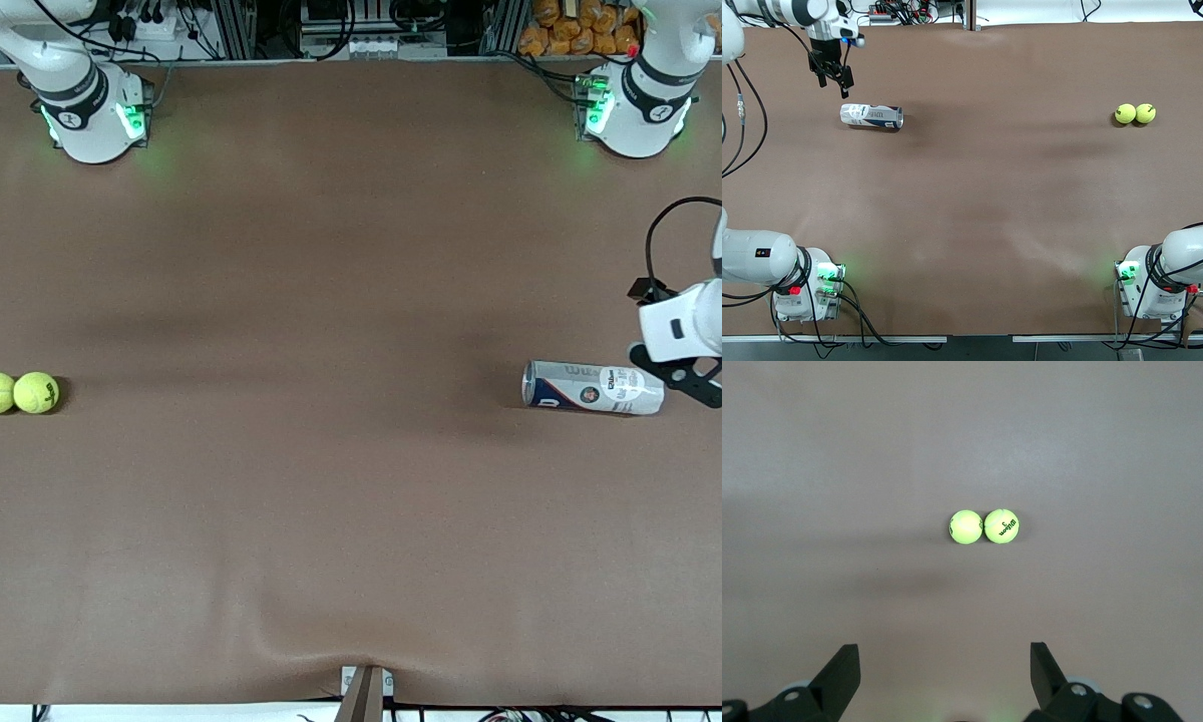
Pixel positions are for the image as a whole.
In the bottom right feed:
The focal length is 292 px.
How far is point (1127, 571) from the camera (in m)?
0.626
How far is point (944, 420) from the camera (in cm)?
58.2
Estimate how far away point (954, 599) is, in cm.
64.9
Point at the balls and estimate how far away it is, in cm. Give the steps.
Position in the image: (966, 527)
Endpoints: (966, 510), (966, 544)
Apparent span = 544 - 510 = 34 px
True span: about 6.6 cm
Depth = focal length * true span / apparent span = 292 * 6.6 / 34 = 56.7 cm
